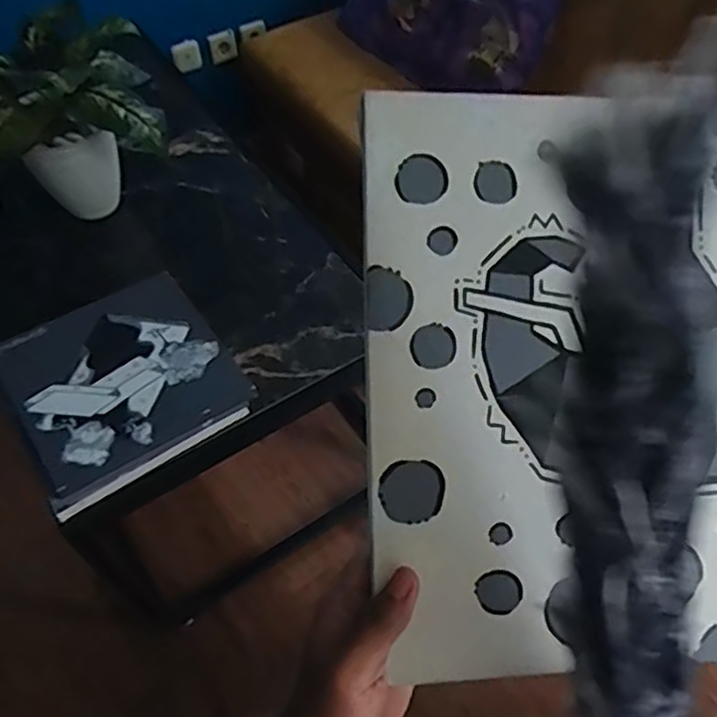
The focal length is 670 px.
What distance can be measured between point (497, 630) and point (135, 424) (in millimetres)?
764

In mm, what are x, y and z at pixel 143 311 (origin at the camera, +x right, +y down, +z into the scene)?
(-338, -73, 1114)

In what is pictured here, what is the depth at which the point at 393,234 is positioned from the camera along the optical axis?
0.339m

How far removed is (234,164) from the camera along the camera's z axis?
4.951 feet

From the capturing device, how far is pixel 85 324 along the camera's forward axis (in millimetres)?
1098

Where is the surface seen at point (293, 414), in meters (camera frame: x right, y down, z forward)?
(-0.103, 0.095, 1.125)

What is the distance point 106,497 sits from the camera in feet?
3.335

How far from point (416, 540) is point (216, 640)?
124.1cm

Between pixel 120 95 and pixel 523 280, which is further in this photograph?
pixel 120 95

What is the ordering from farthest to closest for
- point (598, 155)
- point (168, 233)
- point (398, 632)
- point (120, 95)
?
point (168, 233) → point (120, 95) → point (398, 632) → point (598, 155)

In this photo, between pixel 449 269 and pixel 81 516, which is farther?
pixel 81 516

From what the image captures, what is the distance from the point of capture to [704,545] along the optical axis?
336 mm

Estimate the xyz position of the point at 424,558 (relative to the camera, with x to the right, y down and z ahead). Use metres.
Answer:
(0.034, 0.101, 0.332)

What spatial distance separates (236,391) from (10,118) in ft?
1.766

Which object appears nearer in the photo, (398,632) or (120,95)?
(398,632)

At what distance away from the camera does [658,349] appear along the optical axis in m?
0.241

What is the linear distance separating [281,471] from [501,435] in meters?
1.332

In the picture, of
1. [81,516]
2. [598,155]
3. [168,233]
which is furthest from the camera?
[168,233]

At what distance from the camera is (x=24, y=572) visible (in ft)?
4.710

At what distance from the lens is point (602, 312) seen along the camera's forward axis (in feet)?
0.817

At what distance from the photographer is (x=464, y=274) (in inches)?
13.41

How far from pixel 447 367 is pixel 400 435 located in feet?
0.137

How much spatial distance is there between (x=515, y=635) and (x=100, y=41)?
1.174 meters
